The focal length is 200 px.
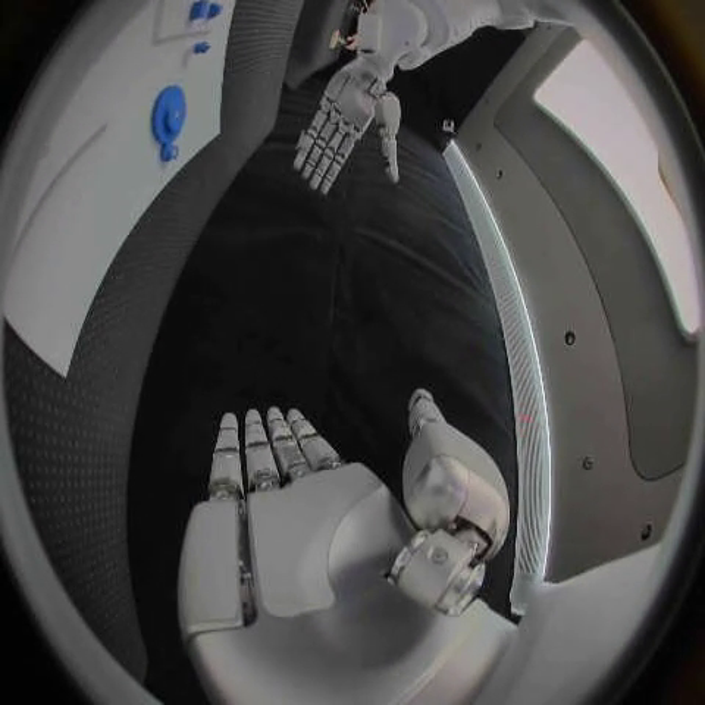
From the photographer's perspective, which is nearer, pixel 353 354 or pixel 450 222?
pixel 353 354

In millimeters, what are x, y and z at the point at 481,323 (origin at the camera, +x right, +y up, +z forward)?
(888, 147, 1132)

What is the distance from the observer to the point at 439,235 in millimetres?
1236

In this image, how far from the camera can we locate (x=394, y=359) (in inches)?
32.55

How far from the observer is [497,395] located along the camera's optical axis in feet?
3.412

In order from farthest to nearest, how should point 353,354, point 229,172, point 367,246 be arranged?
point 367,246 > point 353,354 > point 229,172

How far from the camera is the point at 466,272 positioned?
1230 millimetres

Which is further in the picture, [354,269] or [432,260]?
[432,260]

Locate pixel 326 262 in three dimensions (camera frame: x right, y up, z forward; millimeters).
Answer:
(-92, 318, 840)

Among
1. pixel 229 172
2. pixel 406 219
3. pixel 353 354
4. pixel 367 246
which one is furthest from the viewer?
pixel 406 219

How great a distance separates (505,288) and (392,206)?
101.5cm

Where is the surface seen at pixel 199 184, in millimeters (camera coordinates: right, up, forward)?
(-286, 257, 262)

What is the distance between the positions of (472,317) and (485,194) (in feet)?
3.857

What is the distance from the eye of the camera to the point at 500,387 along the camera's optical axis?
107.0 centimetres

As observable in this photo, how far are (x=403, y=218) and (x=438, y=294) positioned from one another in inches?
18.47

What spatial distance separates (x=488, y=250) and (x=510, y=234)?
0.757ft

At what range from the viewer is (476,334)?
1.084 m

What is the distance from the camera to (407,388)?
0.813 metres

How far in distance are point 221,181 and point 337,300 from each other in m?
0.551

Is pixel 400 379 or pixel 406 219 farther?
pixel 406 219

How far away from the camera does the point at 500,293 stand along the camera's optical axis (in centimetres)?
126.9

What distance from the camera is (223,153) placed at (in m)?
0.301

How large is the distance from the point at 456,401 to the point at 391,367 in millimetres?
404
